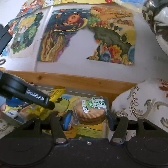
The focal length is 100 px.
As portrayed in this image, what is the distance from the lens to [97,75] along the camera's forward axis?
1.503ft

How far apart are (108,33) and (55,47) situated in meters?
0.293

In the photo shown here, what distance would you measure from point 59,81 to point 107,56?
0.257 meters

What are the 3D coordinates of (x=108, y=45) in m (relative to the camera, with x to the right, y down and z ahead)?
(0.119, -0.193, 0.447)

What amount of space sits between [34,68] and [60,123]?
1.707 ft

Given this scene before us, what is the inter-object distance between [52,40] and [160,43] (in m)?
0.543

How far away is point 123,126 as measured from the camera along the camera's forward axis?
0.070m

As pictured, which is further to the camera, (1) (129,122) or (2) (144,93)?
(2) (144,93)

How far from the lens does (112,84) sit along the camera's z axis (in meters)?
0.381

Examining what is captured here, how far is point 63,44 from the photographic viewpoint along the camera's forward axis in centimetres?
48.1

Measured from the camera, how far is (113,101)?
299mm

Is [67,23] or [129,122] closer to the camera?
[129,122]

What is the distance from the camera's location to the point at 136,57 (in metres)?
0.426

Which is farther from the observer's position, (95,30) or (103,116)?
(95,30)

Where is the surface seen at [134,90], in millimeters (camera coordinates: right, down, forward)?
(156, 18, 271)

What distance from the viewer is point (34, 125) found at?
7.5 cm

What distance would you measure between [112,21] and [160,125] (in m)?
0.524

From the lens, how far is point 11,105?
0.883 ft

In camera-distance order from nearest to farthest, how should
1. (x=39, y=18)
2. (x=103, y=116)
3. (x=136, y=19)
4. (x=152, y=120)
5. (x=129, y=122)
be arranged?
(x=129, y=122) → (x=103, y=116) → (x=152, y=120) → (x=136, y=19) → (x=39, y=18)

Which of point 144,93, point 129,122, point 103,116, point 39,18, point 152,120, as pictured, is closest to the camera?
point 129,122

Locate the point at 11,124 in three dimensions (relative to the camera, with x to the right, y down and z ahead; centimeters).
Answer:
(-20.2, 10.7, 19.2)

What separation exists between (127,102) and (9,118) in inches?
12.67

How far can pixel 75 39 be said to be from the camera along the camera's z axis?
0.470 meters
